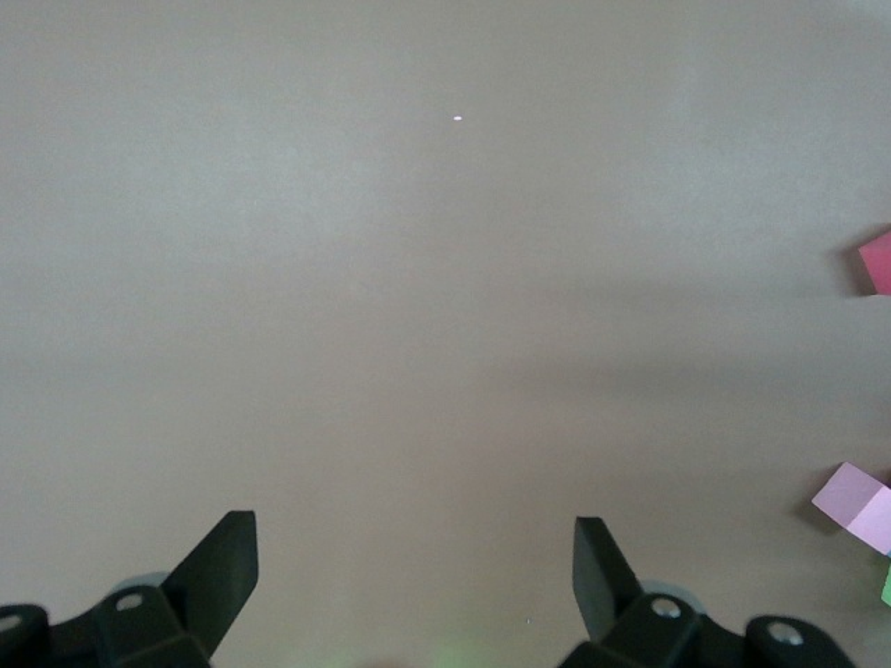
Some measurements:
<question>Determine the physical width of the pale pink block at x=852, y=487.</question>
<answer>About 63 millimeters, judging by the image.</answer>
